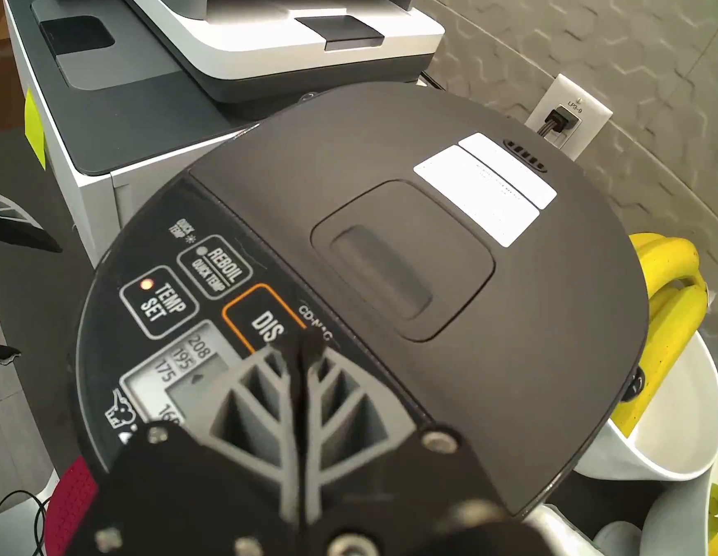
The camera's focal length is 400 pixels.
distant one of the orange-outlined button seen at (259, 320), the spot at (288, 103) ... The spot at (288, 103).
